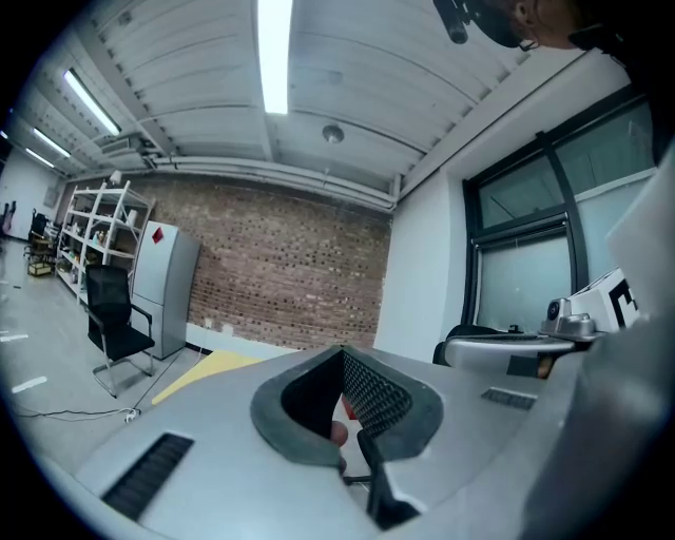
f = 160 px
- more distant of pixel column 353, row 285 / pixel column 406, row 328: pixel column 353, row 285
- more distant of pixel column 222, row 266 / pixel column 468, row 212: pixel column 222, row 266
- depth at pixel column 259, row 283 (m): 1.86
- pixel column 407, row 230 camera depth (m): 1.89
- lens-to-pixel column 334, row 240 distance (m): 2.12
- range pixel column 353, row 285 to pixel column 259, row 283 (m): 1.21
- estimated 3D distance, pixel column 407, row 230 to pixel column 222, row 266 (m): 2.41
